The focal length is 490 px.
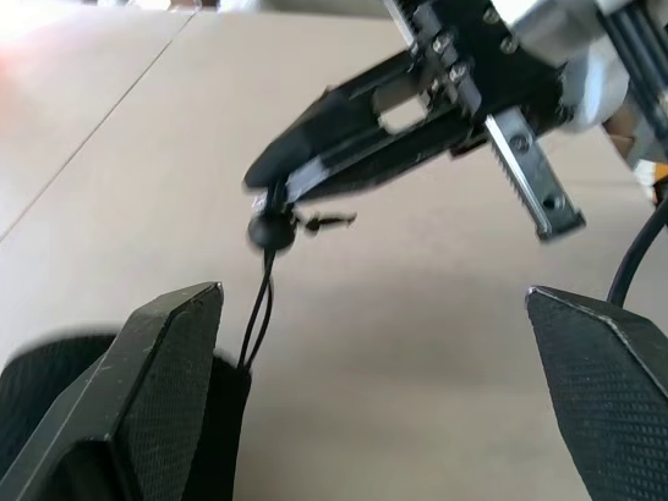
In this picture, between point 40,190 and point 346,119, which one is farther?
point 40,190

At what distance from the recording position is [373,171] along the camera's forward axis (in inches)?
6.27

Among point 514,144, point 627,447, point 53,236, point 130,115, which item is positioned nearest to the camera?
point 627,447

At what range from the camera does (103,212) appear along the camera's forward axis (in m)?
0.277

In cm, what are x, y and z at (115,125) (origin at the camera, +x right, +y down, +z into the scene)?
(-16.1, -9.3, 35.2)

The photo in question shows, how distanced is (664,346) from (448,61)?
0.347ft

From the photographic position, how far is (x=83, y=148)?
12.88 inches

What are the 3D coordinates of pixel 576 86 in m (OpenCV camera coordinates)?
(0.080, -0.054, 0.161)

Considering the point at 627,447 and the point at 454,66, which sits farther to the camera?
the point at 454,66

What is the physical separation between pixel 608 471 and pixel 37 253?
27.0 centimetres

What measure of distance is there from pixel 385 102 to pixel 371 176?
1.30 inches

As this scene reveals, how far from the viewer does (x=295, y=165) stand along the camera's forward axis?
0.539ft

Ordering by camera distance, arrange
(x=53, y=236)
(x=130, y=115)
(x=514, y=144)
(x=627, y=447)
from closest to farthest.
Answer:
(x=627, y=447) < (x=514, y=144) < (x=53, y=236) < (x=130, y=115)

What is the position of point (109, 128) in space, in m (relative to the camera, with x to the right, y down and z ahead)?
(-0.164, -0.089, 0.347)

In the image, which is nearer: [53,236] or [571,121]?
[571,121]

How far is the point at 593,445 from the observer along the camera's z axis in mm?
77

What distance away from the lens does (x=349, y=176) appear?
0.159 meters

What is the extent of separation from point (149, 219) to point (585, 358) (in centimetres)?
24.4

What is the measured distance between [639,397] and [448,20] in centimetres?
12.1

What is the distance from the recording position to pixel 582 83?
0.159 metres

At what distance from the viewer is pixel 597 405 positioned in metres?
0.075

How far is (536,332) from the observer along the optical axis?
101mm
